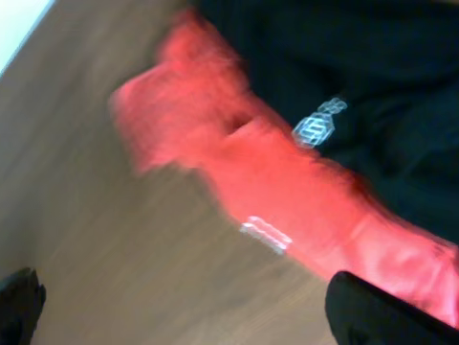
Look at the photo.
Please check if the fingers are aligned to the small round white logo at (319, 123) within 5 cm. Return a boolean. False
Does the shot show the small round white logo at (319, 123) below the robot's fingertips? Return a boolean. False
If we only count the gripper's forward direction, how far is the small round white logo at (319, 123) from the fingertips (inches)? 6.7 in
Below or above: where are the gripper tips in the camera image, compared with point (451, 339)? Above
